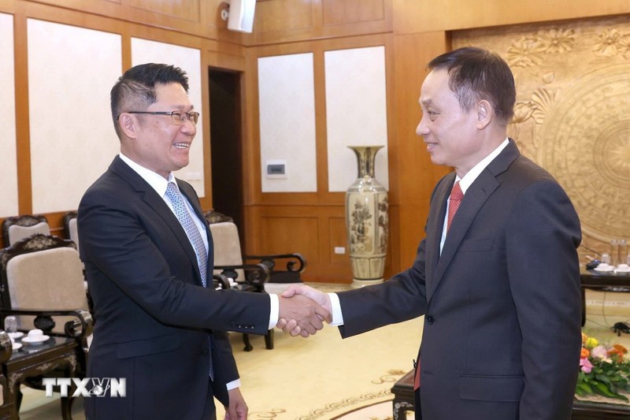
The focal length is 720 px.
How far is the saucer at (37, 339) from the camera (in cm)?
421.5
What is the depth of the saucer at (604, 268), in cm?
625.0
